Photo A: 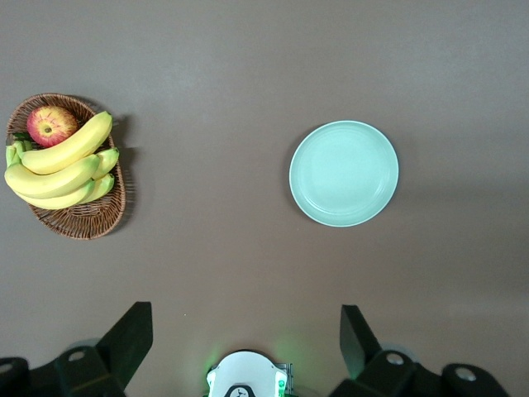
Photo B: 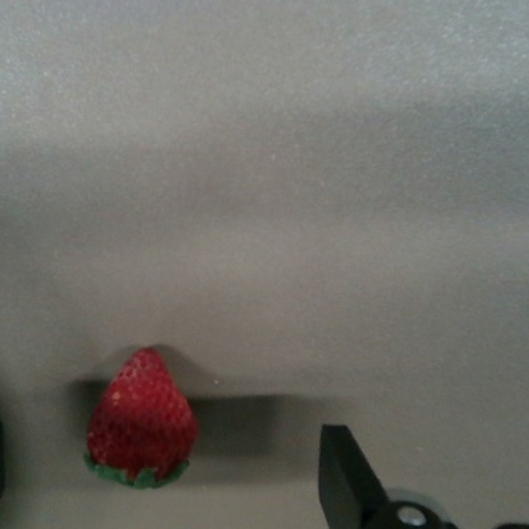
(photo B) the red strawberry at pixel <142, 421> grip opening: 29 mm
